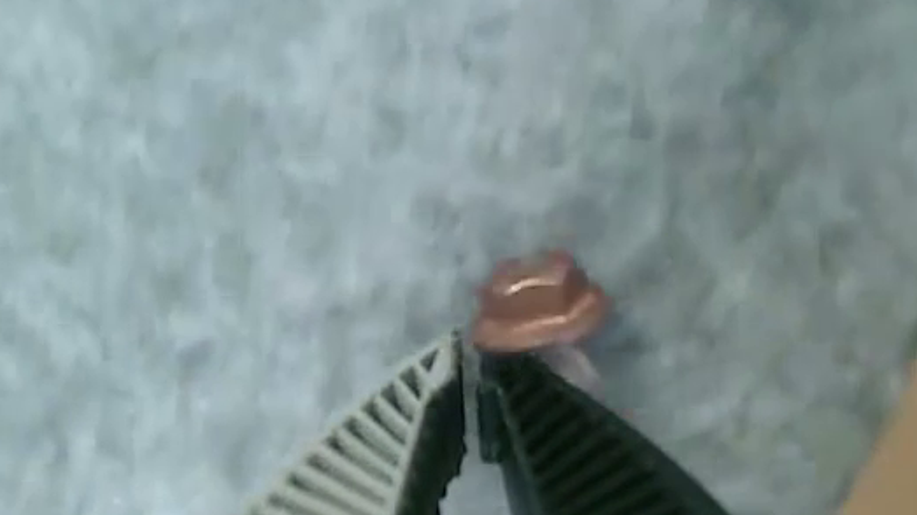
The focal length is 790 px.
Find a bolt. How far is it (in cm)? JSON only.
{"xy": [535, 307], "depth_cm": 10.5}
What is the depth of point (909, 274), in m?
0.12
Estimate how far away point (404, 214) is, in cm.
11.1
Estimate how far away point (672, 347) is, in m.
0.12
